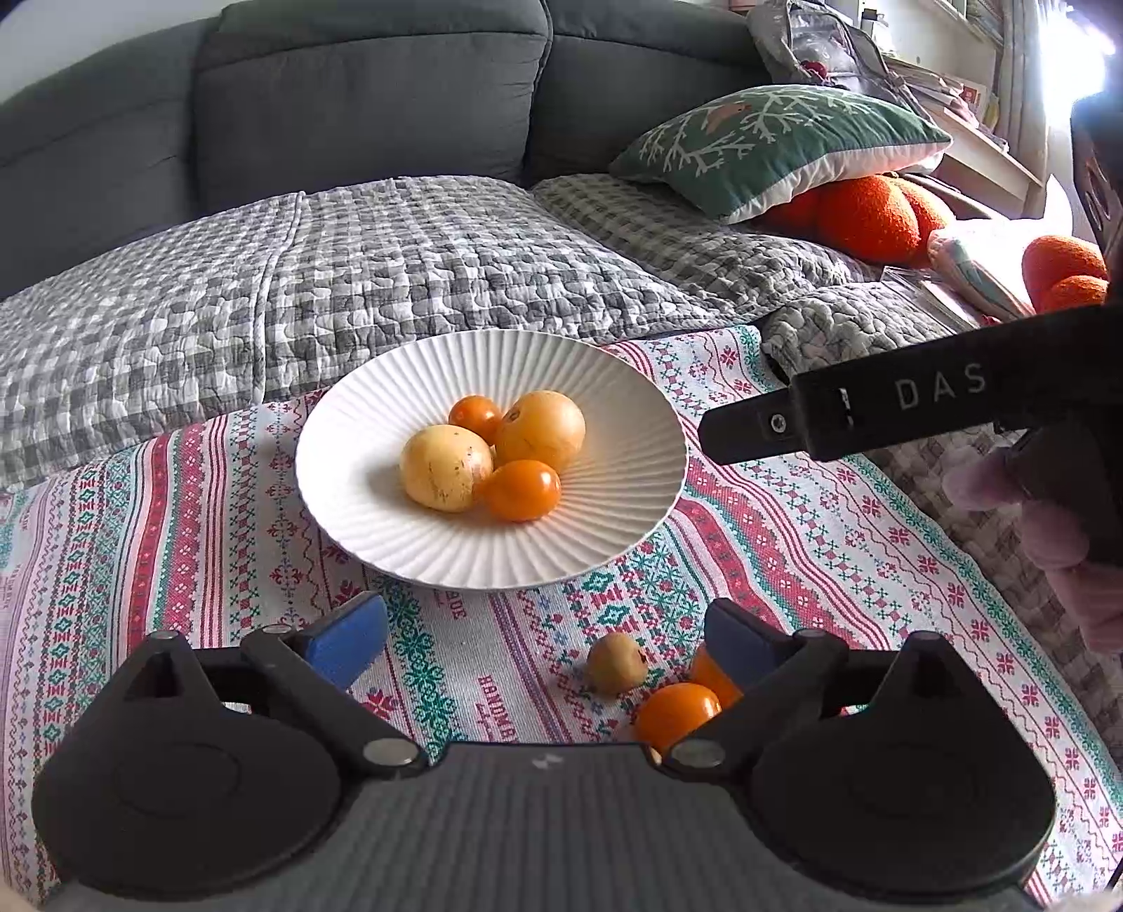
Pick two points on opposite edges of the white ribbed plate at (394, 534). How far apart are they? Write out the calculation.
True size: about 20.3 cm
Edges: (297, 478), (685, 442)
Size in the image = sqrt((685 - 297)^2 + (478 - 442)^2) = 390 px
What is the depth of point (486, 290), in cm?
38.7
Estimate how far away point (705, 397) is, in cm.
36.8
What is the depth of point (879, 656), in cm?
7.7
